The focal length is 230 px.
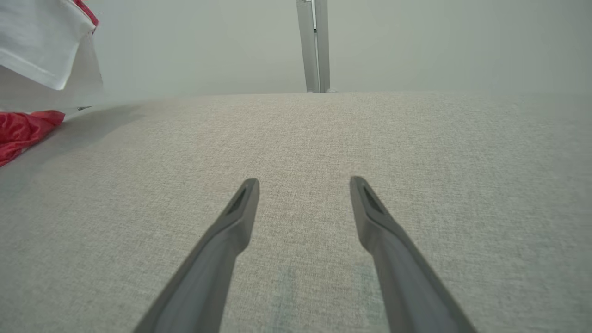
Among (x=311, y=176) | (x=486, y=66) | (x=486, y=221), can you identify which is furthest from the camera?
(x=486, y=66)

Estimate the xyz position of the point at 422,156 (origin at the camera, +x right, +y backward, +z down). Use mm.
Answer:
(116, -208, -9)

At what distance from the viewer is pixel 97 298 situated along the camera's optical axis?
15.0 cm

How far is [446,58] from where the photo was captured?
0.56 metres

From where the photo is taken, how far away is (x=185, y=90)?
79.3 centimetres

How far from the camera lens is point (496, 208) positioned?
0.518 feet

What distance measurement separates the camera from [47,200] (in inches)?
9.34

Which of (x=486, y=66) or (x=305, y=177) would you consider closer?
(x=305, y=177)

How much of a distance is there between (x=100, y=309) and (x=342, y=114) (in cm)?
28.8

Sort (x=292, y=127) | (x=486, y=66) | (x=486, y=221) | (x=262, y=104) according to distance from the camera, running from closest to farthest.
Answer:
(x=486, y=221), (x=292, y=127), (x=262, y=104), (x=486, y=66)

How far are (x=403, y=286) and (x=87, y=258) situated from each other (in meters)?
0.23

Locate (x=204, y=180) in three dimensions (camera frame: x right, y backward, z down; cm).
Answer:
(-8.7, -22.0, 1.4)

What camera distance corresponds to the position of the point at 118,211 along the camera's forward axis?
20.6 cm

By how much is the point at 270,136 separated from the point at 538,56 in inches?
26.66

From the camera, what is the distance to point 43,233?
0.20m

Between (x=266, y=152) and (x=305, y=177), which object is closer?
(x=305, y=177)

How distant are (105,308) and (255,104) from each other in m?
0.29

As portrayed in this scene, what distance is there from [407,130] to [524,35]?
531 mm

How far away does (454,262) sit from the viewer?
13.5 centimetres

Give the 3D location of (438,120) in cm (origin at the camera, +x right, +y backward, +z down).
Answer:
(16.0, -25.3, -5.1)

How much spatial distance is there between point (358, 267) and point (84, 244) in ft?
0.72

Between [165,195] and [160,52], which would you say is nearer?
[165,195]

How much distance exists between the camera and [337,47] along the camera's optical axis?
0.60 metres
